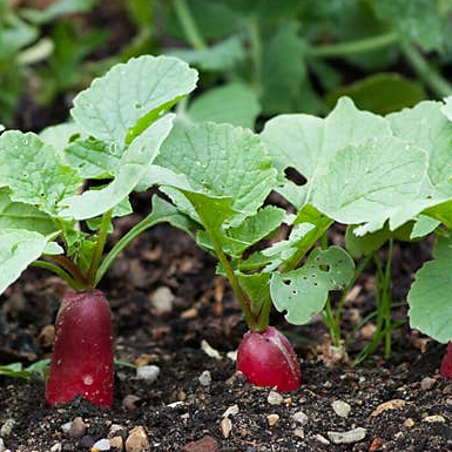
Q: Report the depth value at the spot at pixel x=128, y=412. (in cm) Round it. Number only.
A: 79
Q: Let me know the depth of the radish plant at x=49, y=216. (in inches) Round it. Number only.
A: 30
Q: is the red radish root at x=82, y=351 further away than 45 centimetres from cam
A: Yes
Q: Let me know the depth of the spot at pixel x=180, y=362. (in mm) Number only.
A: 848
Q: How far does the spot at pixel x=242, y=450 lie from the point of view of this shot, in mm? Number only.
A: 764
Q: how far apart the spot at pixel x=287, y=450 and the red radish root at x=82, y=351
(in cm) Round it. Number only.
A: 9
